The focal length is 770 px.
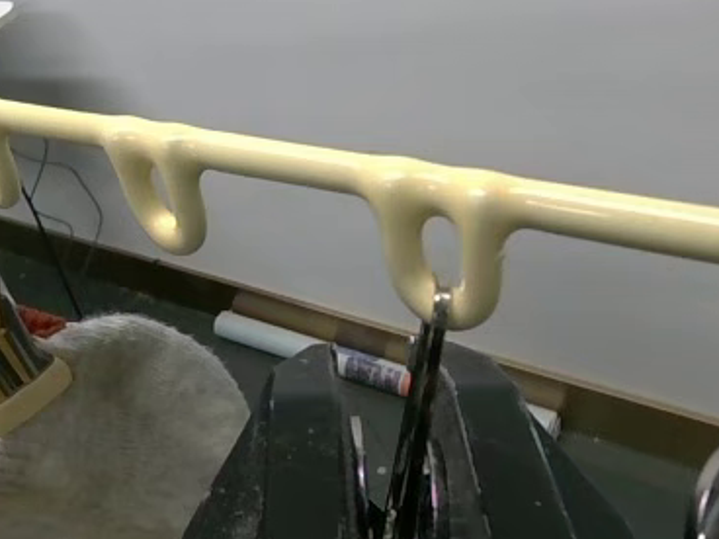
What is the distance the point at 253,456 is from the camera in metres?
0.073

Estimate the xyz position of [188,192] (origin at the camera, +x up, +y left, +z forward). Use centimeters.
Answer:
(1.0, 2.3, 10.1)

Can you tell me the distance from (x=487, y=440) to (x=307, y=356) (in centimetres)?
2.4

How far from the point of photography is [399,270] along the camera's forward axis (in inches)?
3.57

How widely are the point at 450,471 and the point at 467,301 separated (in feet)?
0.067

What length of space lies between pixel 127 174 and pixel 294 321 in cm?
119.7

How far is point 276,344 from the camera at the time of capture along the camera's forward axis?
1269 mm

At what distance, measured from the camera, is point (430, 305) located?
9.0cm

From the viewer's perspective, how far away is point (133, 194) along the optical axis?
0.349 ft

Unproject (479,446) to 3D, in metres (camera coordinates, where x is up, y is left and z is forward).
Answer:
(-0.017, -0.011, 0.074)

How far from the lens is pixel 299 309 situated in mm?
1268

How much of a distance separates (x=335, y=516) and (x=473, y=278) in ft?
0.108

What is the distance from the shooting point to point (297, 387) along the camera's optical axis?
81 millimetres

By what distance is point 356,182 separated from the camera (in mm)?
87

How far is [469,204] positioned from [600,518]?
3.3 centimetres

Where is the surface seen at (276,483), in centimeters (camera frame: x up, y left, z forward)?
(-2.0, 0.8, 6.9)

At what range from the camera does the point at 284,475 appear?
7.0cm
